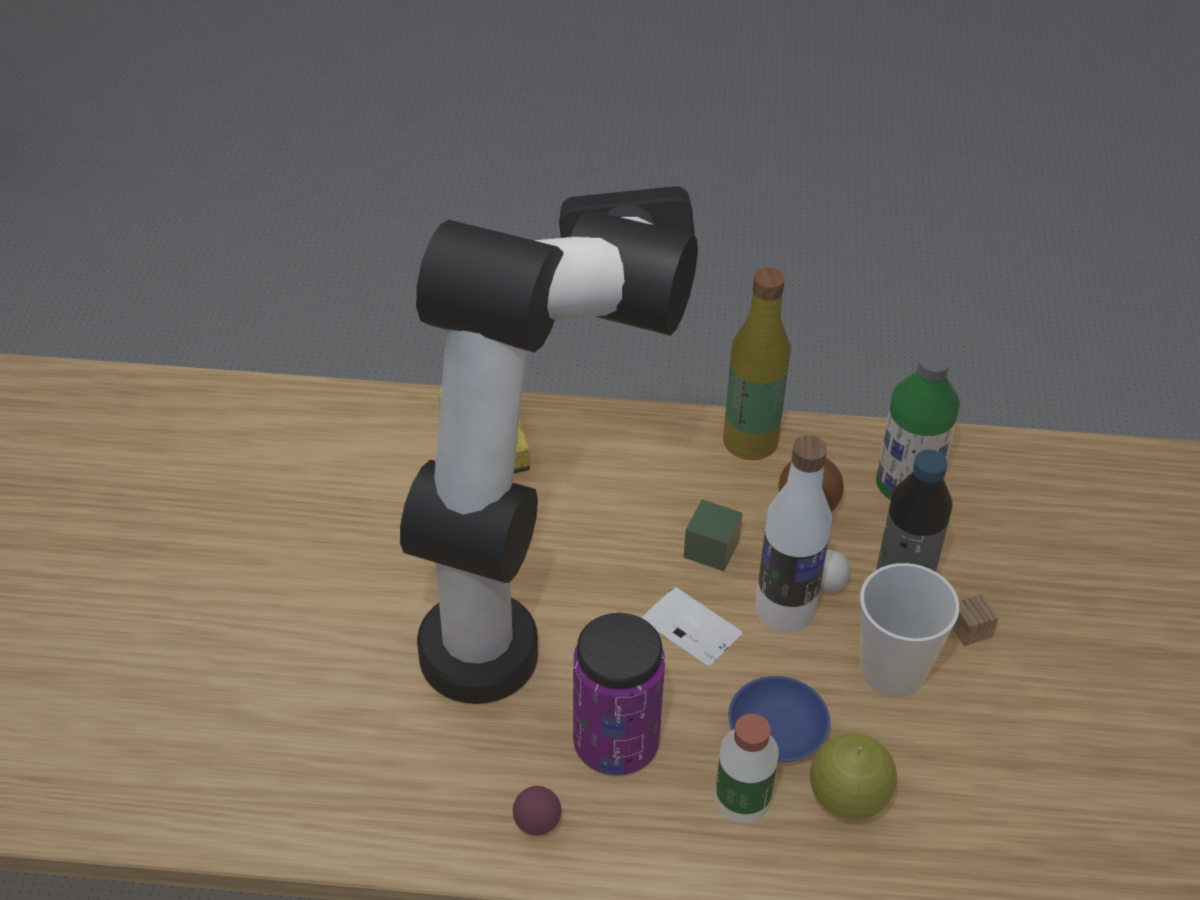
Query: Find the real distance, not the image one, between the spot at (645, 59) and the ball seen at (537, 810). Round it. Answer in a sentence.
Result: The ball seen at (537, 810) lies at a distance from the spot at (645, 59) of about 2.2 m.
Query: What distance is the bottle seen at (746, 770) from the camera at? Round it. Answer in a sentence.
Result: The distance between the lens and the bottle seen at (746, 770) is 1.4 m.
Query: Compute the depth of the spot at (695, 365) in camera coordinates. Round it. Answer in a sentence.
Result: From the viewpoint of this photo, the spot at (695, 365) is 2.8 m away.
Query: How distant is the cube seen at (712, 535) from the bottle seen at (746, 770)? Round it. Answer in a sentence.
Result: The cube seen at (712, 535) lies at a distance from the bottle seen at (746, 770) of about 0.3 m.
